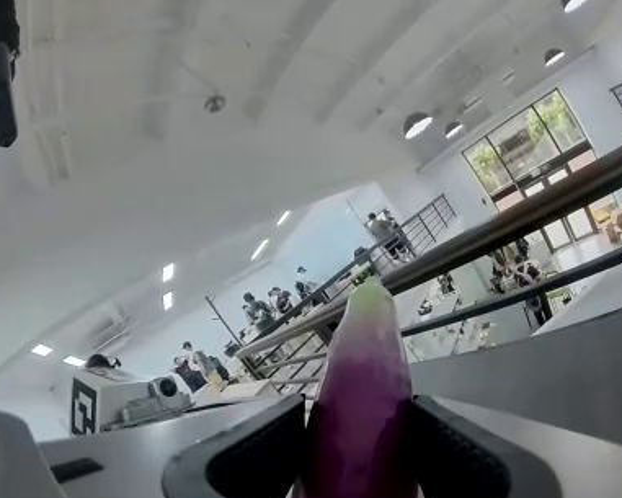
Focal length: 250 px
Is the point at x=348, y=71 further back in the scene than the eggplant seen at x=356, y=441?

yes

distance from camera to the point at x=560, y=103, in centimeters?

roughly 366.4 centimeters

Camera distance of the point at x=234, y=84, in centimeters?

roughly 279.8 centimeters

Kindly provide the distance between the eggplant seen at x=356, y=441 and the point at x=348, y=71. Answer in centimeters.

roughly 454.5 centimeters

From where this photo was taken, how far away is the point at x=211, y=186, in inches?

roughly 113.8 inches

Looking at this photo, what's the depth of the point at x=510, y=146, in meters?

roughly 4.979 meters

